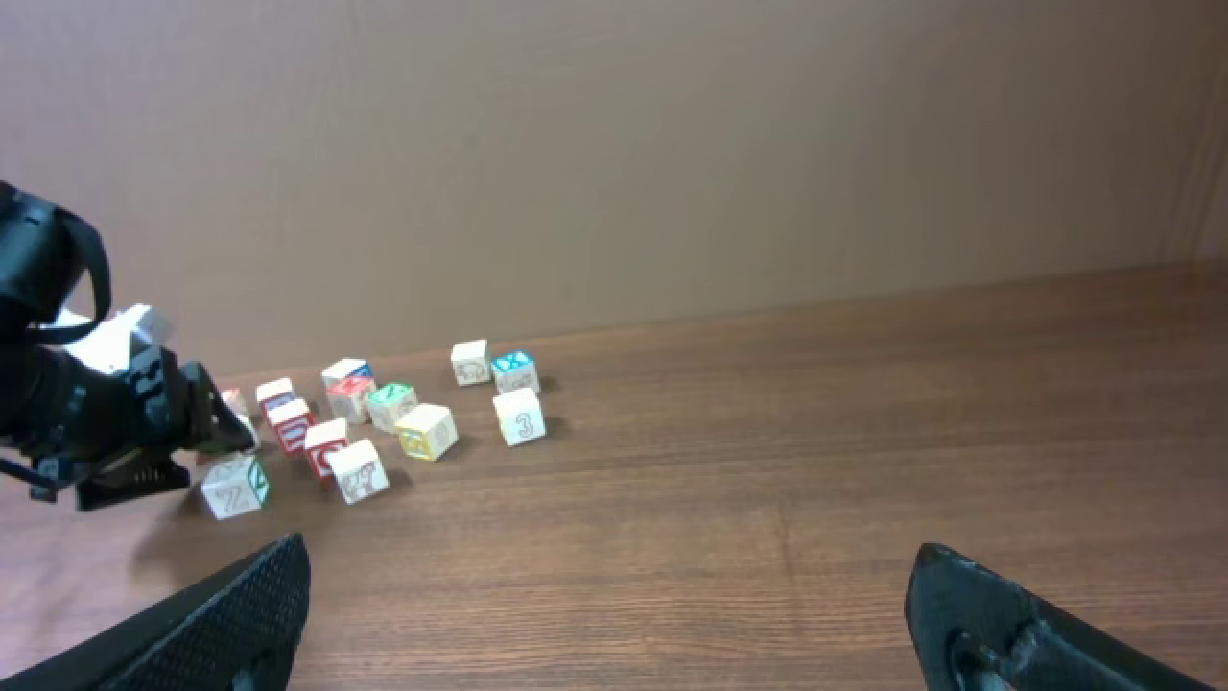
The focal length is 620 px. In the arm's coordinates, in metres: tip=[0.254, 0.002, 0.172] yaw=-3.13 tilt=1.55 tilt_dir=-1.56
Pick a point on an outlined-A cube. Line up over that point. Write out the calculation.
Outlined-A cube: pixel (390, 402)
Spot straight below the gripper: below the image
Offset right in the image ≈ -0.201 m
Offset up in the image ≈ 0.361 m
Image right, in the arm's axes = (cos(yaw), sin(yaw)) = (cos(-3.13), sin(-3.13)) = (-1.000, -0.012)
Image up, in the arm's axes = (-sin(yaw), cos(yaw)) = (0.012, -1.000)
Move = offset right × image right + offset up × image up = -0.201 × (-1.000, -0.012) + 0.361 × (0.012, -1.000) = (0.205, -0.359) m
New position = tip + move = (0.254, 0.002) + (0.205, -0.359) = (0.459, -0.357) m
Length of the move = √(0.205² + (-0.359)²) = 0.413 m
Lined up before moving (within 0.02 m)? 0.413 ≥ 0.02, so no
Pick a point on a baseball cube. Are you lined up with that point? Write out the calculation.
Baseball cube: pixel (428, 425)
Spot straight below the gripper: below the image
Offset right in the image ≈ -0.157 m
Offset up in the image ≈ 0.320 m
Image right, in the arm's axes = (cos(yaw), sin(yaw)) = (cos(-3.13), sin(-3.13)) = (-1.000, -0.012)
Image up, in the arm's axes = (-sin(yaw), cos(yaw)) = (0.012, -1.000)
Move = offset right × image right + offset up × image up = -0.157 × (-1.000, -0.012) + 0.320 × (0.012, -1.000) = (0.161, -0.318) m
New position = tip + move = (0.254, 0.002) + (0.161, -0.318) = (0.415, -0.316) m
Length of the move = √(0.161² + (-0.318)²) = 0.356 m
Lined up (within 0.02 m)? 0.356 ≥ 0.02, so no
